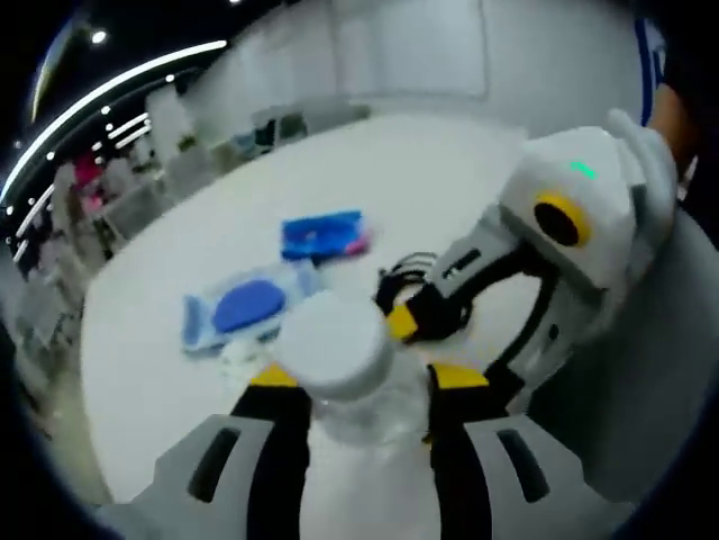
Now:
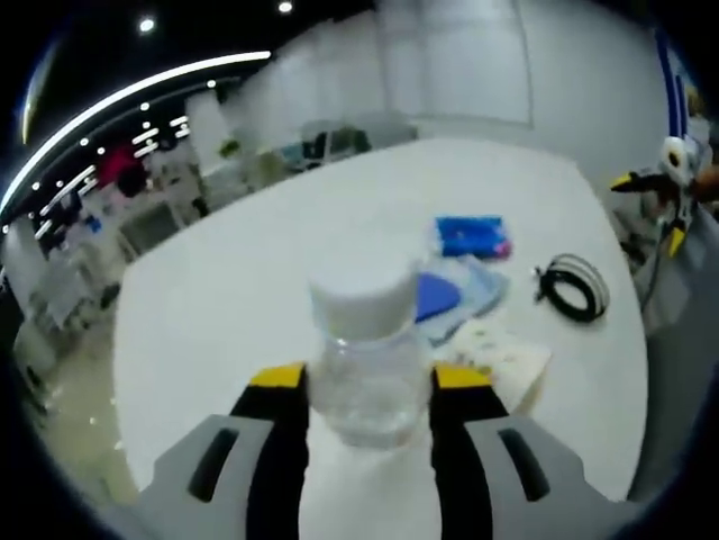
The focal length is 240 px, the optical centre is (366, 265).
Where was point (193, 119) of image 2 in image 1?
[154, 116]
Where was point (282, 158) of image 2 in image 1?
[237, 147]
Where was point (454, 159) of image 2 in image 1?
[383, 139]
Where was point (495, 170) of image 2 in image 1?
[421, 148]
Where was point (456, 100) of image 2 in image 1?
[408, 76]
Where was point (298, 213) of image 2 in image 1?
[209, 218]
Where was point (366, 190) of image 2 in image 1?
[273, 186]
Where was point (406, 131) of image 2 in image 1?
[353, 112]
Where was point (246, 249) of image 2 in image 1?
[165, 259]
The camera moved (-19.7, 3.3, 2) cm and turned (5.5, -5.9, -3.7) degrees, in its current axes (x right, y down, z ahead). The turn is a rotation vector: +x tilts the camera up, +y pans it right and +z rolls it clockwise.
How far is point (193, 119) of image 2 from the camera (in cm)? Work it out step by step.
Same point in image 1: (154, 116)
Lens distortion: too large to triangulate
Depth ~ 333.3 cm
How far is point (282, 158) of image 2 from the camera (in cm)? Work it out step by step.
Same point in image 1: (237, 147)
Lens distortion: too large to triangulate
Depth ~ 258.1 cm
